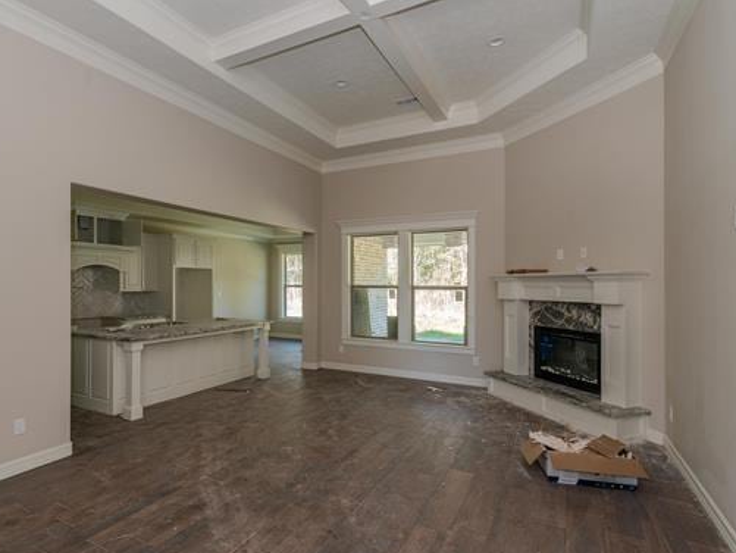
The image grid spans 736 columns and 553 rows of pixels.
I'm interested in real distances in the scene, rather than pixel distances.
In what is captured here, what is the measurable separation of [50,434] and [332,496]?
2.22 meters

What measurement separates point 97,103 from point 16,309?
5.84ft

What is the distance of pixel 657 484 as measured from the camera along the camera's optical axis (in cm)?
308

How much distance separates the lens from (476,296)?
581 cm

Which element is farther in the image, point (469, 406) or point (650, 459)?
point (469, 406)

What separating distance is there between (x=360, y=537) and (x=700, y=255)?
9.24 ft

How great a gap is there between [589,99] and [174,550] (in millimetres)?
5089

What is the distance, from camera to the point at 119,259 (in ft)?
20.7

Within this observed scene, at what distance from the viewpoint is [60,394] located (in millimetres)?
3083

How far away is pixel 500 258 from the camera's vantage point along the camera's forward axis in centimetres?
569

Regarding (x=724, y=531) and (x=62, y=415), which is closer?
(x=724, y=531)

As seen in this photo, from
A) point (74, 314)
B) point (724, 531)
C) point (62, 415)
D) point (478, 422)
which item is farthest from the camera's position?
point (74, 314)

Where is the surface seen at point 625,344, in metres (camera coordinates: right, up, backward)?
(2.30, -0.62, -4.06)

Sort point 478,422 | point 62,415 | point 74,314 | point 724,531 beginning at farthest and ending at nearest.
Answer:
point 74,314
point 478,422
point 62,415
point 724,531

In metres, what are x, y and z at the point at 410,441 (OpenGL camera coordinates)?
(0.36, -1.44, -3.71)

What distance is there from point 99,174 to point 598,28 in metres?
4.11

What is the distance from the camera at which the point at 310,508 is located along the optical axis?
2.54m

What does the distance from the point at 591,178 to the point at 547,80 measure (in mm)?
1058

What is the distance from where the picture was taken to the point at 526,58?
433cm

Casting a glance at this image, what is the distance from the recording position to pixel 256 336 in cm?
640

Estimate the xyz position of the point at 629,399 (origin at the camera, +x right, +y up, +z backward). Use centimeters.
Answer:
(233, -111, -403)

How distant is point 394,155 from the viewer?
249 inches

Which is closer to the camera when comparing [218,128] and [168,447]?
[168,447]
